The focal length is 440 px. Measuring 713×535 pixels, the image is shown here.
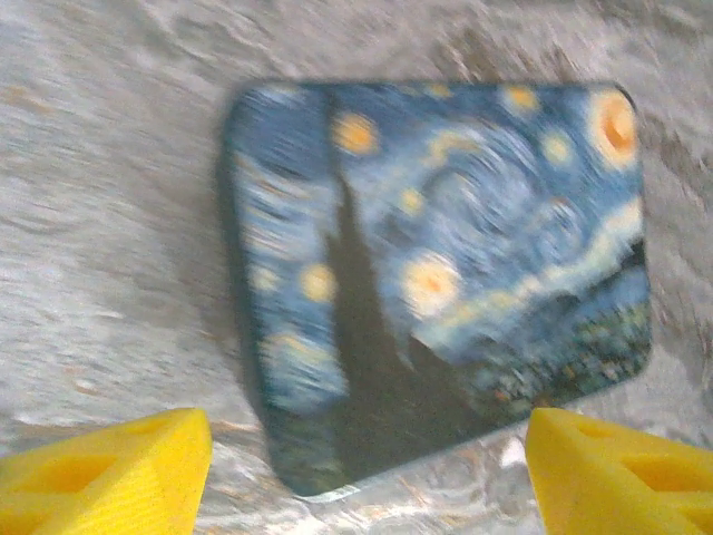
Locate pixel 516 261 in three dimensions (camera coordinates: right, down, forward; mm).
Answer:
(58, -3, 163)

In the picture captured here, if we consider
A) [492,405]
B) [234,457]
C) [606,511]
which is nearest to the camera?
[606,511]

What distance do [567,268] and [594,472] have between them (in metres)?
0.120

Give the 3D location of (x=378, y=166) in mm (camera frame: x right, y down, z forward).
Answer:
(5, -32, 139)

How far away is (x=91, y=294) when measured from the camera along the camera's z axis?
17.5 cm

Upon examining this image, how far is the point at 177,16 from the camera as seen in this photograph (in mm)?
183

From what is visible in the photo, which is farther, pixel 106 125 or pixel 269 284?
pixel 106 125

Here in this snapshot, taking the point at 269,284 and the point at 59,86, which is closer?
the point at 269,284

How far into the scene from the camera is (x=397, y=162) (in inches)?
5.58

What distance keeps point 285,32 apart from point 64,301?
0.494ft

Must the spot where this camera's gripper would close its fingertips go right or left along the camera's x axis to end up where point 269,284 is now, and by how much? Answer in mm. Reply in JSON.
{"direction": "left", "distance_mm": 28}

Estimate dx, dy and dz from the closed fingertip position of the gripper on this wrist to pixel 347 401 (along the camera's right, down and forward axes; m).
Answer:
(-0.006, 0.007, 0.046)

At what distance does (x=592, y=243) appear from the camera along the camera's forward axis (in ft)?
0.586

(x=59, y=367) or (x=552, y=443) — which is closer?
(x=552, y=443)

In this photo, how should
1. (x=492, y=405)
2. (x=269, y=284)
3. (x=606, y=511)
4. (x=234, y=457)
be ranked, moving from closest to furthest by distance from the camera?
(x=606, y=511) → (x=269, y=284) → (x=492, y=405) → (x=234, y=457)

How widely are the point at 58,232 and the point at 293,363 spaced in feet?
0.373

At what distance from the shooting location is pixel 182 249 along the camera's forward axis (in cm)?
18.7

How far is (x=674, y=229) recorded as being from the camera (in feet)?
1.039

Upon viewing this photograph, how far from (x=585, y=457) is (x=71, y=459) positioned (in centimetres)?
8.4

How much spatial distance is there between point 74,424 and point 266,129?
0.144 metres

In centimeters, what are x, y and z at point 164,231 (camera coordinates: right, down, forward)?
(-8.4, -1.6, 18.4)

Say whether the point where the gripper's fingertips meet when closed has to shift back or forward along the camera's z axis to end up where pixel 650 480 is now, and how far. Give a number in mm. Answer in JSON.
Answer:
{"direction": "back", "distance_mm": 21}

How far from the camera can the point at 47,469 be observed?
0.068 metres

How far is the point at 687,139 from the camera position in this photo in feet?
1.049

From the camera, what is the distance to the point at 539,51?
0.261 meters

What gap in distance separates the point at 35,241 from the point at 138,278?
39mm

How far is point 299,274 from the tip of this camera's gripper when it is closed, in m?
0.054
